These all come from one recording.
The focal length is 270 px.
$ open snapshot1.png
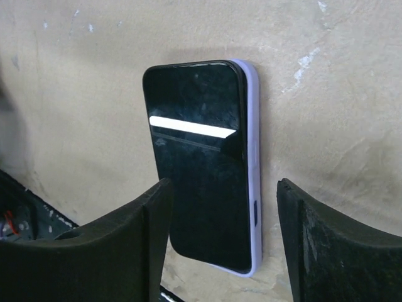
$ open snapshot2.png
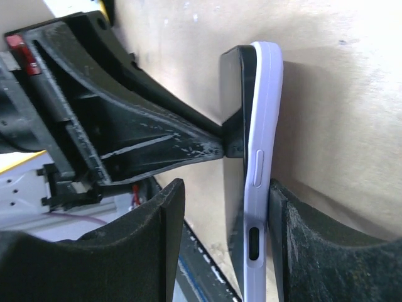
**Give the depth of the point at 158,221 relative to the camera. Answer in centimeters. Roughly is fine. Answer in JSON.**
{"value_cm": 9}

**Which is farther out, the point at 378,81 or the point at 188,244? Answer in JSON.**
{"value": "point at 188,244"}

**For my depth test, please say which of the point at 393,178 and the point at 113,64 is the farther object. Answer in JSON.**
{"value": "point at 113,64"}

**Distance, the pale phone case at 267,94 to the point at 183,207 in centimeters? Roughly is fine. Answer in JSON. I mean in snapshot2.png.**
{"value_cm": 7}

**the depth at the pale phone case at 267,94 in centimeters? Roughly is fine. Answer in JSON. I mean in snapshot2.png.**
{"value_cm": 12}

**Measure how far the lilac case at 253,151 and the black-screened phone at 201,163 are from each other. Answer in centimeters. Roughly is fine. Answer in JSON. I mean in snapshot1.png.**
{"value_cm": 4}

